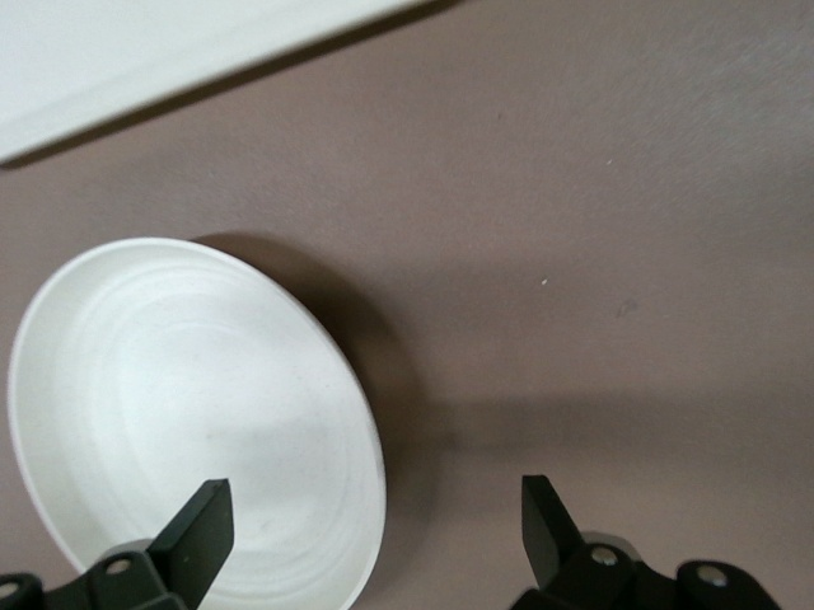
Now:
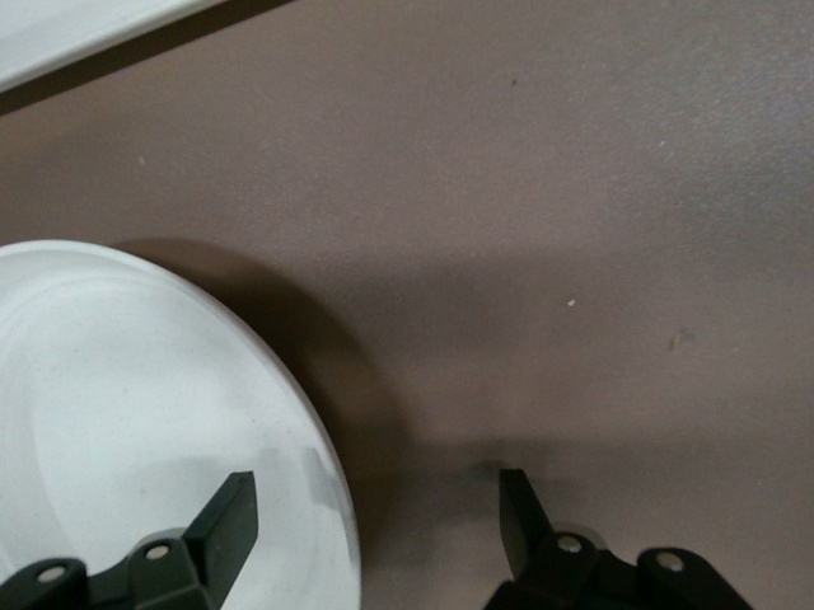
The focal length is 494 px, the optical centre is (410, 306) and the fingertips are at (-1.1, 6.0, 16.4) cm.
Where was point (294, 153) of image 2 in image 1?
[331, 168]
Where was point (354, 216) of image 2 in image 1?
[378, 217]
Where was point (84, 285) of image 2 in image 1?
[165, 272]
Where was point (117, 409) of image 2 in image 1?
[189, 373]
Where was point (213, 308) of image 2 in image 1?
[274, 292]
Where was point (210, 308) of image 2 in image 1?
[272, 292]
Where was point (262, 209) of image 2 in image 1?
[306, 211]
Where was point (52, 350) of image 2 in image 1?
[137, 325]
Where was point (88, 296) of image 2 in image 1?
[168, 281]
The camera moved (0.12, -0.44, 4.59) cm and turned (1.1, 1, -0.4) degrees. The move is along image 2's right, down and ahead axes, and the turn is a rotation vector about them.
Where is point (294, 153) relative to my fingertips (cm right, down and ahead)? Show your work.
In image 1: (331, 168)
Lens distortion: small
Corrected for the turn = (331, 168) rotated by (-1.1, -1, 0.4) degrees = (323, 177)
Shift in x = 323 - 294 = 29 px
Pixels from centre = 323 - 410 = -87 px
Depth = (focal length · move right - pixels from centre · move ahead) / shift = (494 · 0.12 - (-87) · 4.59) / 29 = (59.28 - (-399.33)) / 29 = 458.61 / 29 = 15.8 cm
Right of the camera = (x - centre x) · depth / focal length = (294 - 410) · 15.8 / 494 = -3.7 cm
Down from the camera = (y - centre y) · depth / focal length = (153 - 306) · 15.8 / 494 = -4.9 cm
Offset = (right, down, depth) - fingertips = (-3.7, -4.9, 15.8) - (-1.1, 6.0, 16.4) = (-2.6, -10.9, -0.6) cm
Between the fingers? no
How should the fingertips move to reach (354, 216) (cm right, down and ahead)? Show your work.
In image 1: (378, 217)
Lens distortion: small
Corrected for the turn = (378, 217) rotated by (-1.1, -1, 0.4) degrees = (370, 226)
Shift in x = 370 - 354 = 16 px
Pixels from centre = 370 - 410 = -40 px
Depth = (focal length · move right - pixels from centre · move ahead) / shift = (494 · 0.12 - (-40) · 4.59) / 16 = (59.28 - (-183.6)) / 16 = 242.88 / 16 = 15.2 cm
Right of the camera = (x - centre x) · depth / focal length = (354 - 410) · 15.2 / 494 = -1.7 cm
Down from the camera = (y - centre y) · depth / focal length = (216 - 306) · 15.2 / 494 = -2.8 cm
Offset = (right, down, depth) - fingertips = (-1.7, -2.8, 15.2) - (-1.1, 6.0, 16.4) = (-0.6, -8.8, -1.2) cm
Between the fingers? no
